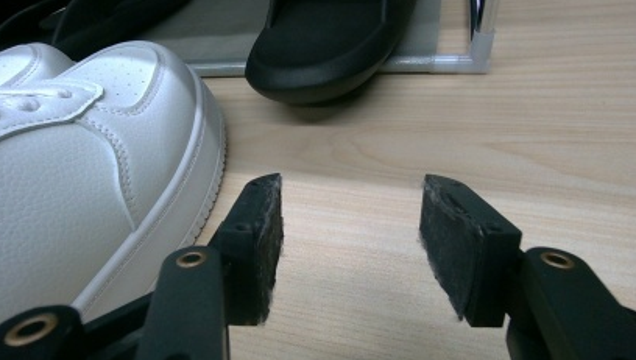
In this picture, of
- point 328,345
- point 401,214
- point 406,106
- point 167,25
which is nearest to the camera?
point 328,345

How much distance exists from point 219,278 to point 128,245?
8.8 cm

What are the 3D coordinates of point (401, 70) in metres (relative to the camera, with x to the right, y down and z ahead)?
(0.057, -0.074, 0.228)

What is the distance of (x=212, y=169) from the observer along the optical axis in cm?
18.1

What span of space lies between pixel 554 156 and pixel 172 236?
182mm

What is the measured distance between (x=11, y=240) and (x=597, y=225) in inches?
8.05

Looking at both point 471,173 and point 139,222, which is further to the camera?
point 471,173

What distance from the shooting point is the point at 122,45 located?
201 millimetres

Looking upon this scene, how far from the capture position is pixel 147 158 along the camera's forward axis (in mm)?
145

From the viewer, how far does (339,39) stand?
7.72 inches

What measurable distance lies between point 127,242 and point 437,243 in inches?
4.46

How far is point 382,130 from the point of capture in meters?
0.194

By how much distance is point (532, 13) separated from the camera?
25.3cm

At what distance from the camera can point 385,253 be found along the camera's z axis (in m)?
0.142

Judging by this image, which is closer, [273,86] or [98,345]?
[98,345]

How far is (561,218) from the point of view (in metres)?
0.138

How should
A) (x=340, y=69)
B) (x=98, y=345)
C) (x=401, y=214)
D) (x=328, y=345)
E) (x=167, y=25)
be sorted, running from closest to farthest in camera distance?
(x=98, y=345)
(x=328, y=345)
(x=401, y=214)
(x=340, y=69)
(x=167, y=25)

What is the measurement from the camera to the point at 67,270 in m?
0.112

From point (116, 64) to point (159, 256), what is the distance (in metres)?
0.110

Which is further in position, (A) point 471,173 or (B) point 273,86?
(B) point 273,86

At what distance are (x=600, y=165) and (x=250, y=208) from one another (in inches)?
6.34

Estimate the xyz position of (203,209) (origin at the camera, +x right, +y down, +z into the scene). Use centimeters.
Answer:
(-5.7, 1.5, 17.0)

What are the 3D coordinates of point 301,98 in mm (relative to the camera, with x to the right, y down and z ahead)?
(-9, -45, 186)
